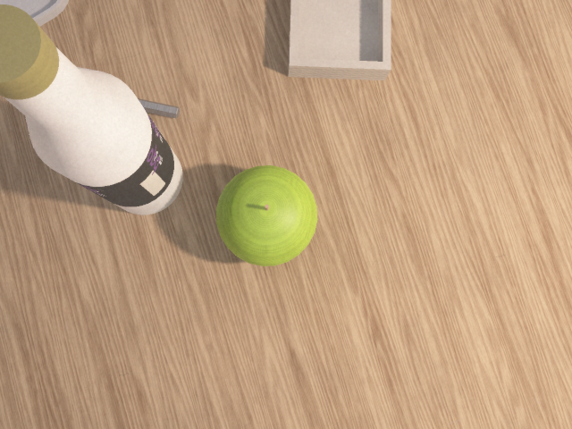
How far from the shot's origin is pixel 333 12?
17.39 inches

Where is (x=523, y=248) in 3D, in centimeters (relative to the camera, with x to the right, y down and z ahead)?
(18.9, 2.7, 42.3)

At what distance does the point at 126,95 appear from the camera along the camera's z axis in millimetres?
276

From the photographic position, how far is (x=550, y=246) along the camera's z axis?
42.4 centimetres

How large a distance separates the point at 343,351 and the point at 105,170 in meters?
0.228

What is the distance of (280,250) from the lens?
360mm

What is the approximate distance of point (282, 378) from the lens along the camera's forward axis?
0.402 metres

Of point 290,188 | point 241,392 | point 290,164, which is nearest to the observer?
point 290,188

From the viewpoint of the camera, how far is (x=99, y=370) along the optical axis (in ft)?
1.306

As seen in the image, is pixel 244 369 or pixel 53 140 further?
pixel 244 369

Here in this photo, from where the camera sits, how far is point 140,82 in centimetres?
43.1

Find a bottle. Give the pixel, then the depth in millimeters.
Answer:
(85,121), 245 millimeters

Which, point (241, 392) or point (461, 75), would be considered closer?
point (241, 392)

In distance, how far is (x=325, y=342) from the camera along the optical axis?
407 mm

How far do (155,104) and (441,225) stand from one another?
0.247m

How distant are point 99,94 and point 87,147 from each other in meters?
0.026

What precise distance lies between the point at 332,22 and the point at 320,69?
2.00 inches

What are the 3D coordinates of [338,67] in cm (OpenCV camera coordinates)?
(4.1, -11.5, 41.5)
